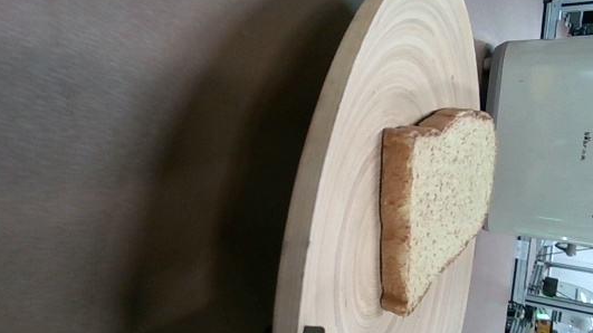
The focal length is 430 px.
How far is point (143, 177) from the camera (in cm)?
12.7
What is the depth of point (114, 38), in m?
0.114
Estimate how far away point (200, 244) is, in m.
0.151
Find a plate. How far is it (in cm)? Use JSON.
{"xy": [348, 222], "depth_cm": 20.9}
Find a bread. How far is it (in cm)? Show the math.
Position in the image: (432, 210)
Endpoints: (433, 277), (439, 110)
Size in pixels = √((439 - 433)² + (277 - 110)²) = 167 px
Actual size ≈ 10.7 cm
Distance = focal length · actual size / size in pixels = 430 · 10.7 / 167 = 27.6 cm
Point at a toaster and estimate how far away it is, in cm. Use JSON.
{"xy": [566, 139], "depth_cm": 49.9}
